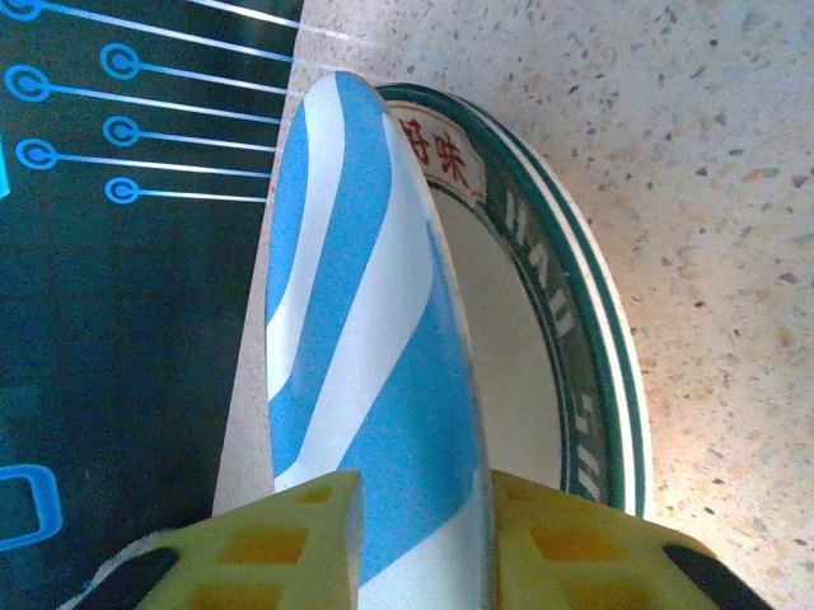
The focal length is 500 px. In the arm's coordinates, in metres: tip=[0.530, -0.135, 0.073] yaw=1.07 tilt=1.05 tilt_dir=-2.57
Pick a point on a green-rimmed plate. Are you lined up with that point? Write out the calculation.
Green-rimmed plate: at (566, 369)
Spot straight below the gripper: (559, 455)
Offset right in the picture ~ 0.006 m
Offset up in the picture ~ 0.022 m
Picture right, in the arm's axes = (cos(yaw), sin(yaw)) = (cos(1.07), sin(1.07)) = (0.480, 0.877)
Picture up, in the arm's axes = (-sin(yaw), cos(yaw)) = (-0.877, 0.480)
Move = offset right * picture right + offset up * picture up = 0.006 * (0.480, 0.877) + 0.022 * (-0.877, 0.480) = (-0.016, 0.016) m
Target = tip + move = (0.530, -0.135) + (-0.016, 0.016) = (0.514, -0.119) m
Length of the move = sqrt((-0.016)**2 + 0.016**2) = 0.023 m
Lined up (within 0.02 m)? 0.023 >= 0.02, so no
